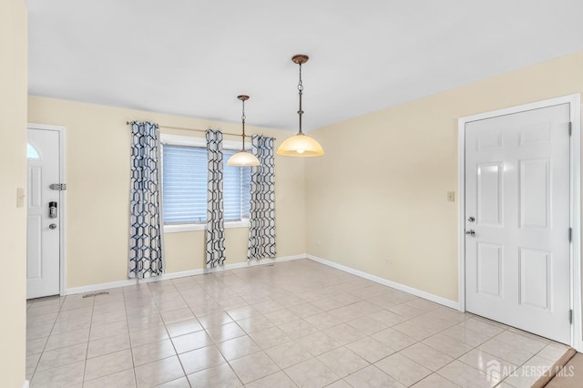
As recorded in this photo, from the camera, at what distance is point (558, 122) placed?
8.91ft

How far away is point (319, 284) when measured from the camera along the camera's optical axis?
446cm

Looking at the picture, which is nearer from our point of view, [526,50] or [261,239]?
[526,50]

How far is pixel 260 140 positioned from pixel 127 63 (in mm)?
2873

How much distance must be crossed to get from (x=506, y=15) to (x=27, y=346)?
15.9ft

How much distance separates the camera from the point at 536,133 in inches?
112

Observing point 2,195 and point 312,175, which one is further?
point 312,175

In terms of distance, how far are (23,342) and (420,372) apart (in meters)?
2.88

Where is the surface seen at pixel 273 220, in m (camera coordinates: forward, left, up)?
(5.70, 0.35, -0.53)

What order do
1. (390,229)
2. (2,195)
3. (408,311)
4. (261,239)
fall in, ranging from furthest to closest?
(261,239), (390,229), (408,311), (2,195)

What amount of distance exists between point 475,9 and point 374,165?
2.64 m

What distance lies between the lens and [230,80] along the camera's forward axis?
3.34m

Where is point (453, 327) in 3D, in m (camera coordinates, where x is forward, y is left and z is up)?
(3.05, -1.71, -1.41)

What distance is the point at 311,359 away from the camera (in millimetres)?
2490

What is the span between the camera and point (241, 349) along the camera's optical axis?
8.69 feet

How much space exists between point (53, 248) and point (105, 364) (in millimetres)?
2411

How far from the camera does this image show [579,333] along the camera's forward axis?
8.45 ft

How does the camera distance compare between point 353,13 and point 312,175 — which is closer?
point 353,13

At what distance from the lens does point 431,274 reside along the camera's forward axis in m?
3.78

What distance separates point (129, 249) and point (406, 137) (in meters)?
4.41

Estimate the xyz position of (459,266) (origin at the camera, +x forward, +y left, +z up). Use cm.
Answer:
(347, -202, -87)

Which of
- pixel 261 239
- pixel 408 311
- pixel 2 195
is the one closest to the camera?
pixel 2 195

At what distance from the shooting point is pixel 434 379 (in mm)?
2217
